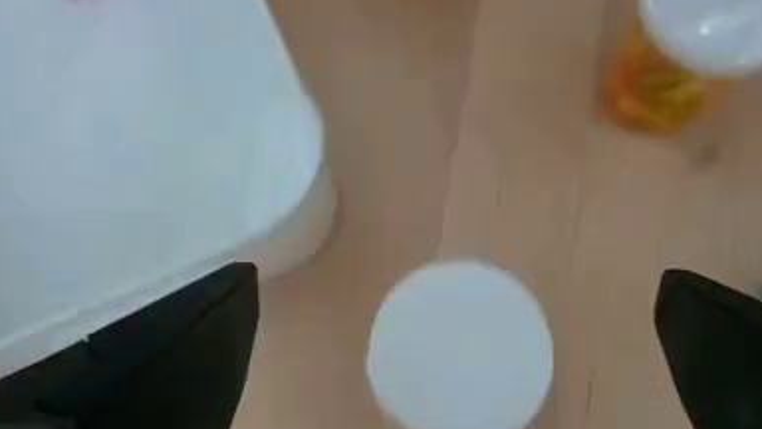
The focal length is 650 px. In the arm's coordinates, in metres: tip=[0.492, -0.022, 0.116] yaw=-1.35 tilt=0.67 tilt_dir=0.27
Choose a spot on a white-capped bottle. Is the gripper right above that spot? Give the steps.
White-capped bottle: pixel (459, 356)
Where the gripper would land: (450, 331)
Gap right in the image ≈ 0.003 m
Gap up in the image ≈ -0.007 m
Image right, in the arm's axes = (cos(yaw), sin(yaw)) = (cos(-1.35), sin(-1.35)) = (0.219, -0.976)
Image up, in the arm's axes = (-sin(yaw), cos(yaw)) = (0.976, 0.219)
Move = gap right · image right + gap up · image up = 0.003 · (0.219, -0.976) + (-0.007) · (0.976, 0.219) = (-0.006, -0.004) m
New position = tip + move = (0.492, -0.022) + (-0.006, -0.004) = (0.486, -0.026) m
Length of the move = √((-0.006)² + (-0.004)²) = 0.007 m
Lined up (within 0.02 m)? 0.007 < 0.02, so yes
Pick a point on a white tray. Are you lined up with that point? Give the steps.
White tray: pixel (0, 142)
Where the gripper would land: (450, 331)
Gap right in the image ≈ -0.166 m
Gap up in the image ≈ 0.076 m
Image right, in the arm's axes = (cos(yaw), sin(yaw)) = (cos(-1.35), sin(-1.35)) = (0.219, -0.976)
Image up, in the arm's axes = (-sin(yaw), cos(yaw)) = (0.976, 0.219)
Move = gap right · image right + gap up · image up = -0.166 · (0.219, -0.976) + 0.076 · (0.976, 0.219) = (0.038, 0.179) m
New position = tip + move = (0.492, -0.022) + (0.038, 0.179) = (0.530, 0.157) m
Length of the move = √(0.038² + 0.179²) = 0.183 m
Lined up (within 0.02 m)? 0.183 ≥ 0.02, so no
